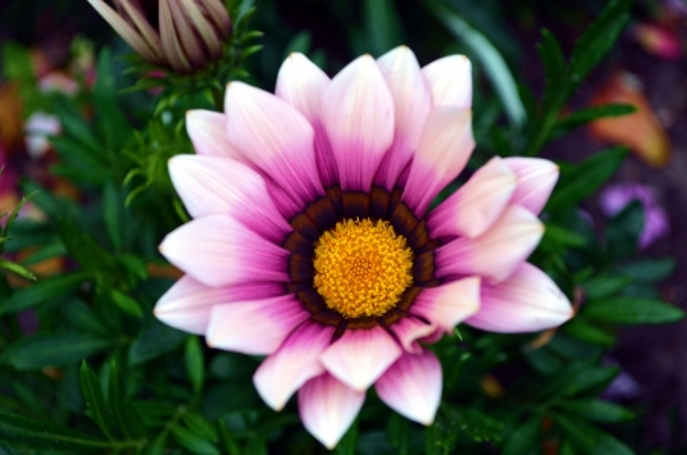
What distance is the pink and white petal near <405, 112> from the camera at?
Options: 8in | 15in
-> 8in
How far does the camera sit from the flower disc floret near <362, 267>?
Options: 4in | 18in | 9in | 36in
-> 9in
